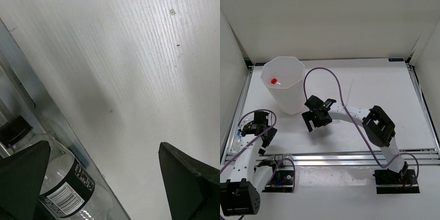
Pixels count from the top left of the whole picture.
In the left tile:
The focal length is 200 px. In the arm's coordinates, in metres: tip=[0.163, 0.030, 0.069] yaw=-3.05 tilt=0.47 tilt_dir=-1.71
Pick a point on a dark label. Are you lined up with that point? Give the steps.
Dark label: pixel (61, 187)
Spot straight below the gripper: (98, 114)
Gap right in the picture: about -0.040 m
Gap up in the picture: about -0.060 m
Picture right, in the arm's axes = (cos(yaw), sin(yaw)) = (cos(-3.05), sin(-3.05)) = (-0.996, -0.091)
Picture up, in the arm's axes = (-sin(yaw), cos(yaw)) = (0.091, -0.996)
Move = gap right * picture right + gap up * picture up = -0.040 * (-0.996, -0.091) + (-0.060) * (0.091, -0.996) = (0.034, 0.063) m
Goal = tip + move = (0.163, 0.030) + (0.034, 0.063) = (0.197, 0.093) m
Distance to move = sqrt(0.034^2 + 0.063^2) = 0.072 m
Lined up (within 0.02 m)? 0.072 >= 0.02, so no
